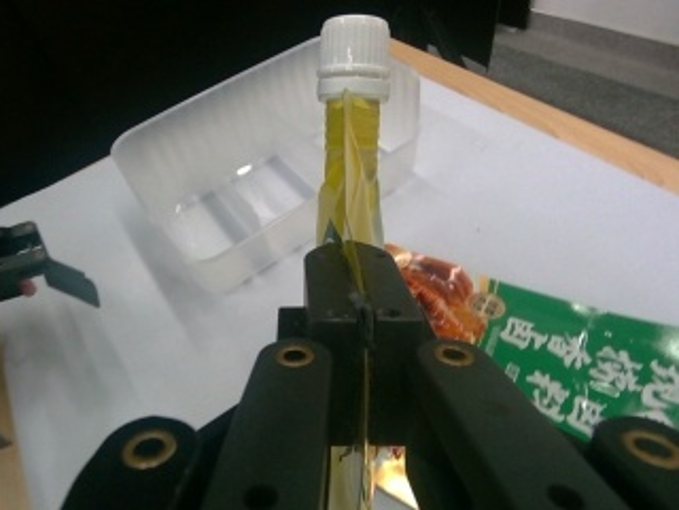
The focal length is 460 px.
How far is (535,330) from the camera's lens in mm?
303

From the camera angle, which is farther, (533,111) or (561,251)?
(533,111)

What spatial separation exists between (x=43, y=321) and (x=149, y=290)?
9.5 cm

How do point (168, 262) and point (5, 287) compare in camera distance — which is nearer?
point (5, 287)

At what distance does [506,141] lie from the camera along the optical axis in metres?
0.441

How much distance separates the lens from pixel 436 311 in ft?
1.048

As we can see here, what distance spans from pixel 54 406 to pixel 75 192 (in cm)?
25.7

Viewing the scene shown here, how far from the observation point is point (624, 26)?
1.558 meters

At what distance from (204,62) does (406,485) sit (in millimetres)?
1327

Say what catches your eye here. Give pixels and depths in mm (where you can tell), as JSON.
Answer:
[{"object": "pouch", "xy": [344, 168]}, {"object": "green packet", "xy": [620, 360], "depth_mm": 284}]

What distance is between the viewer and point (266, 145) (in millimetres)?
460

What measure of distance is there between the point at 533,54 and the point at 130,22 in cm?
135.8

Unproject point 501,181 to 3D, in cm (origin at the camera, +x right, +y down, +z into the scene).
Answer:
(13.9, -6.3, 40.9)

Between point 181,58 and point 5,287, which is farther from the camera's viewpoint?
point 181,58

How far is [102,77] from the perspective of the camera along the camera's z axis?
115.9 centimetres

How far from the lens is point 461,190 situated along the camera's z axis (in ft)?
1.337

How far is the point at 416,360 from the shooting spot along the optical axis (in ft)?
0.236

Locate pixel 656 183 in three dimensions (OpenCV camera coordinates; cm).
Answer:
(26.8, -6.0, 41.0)
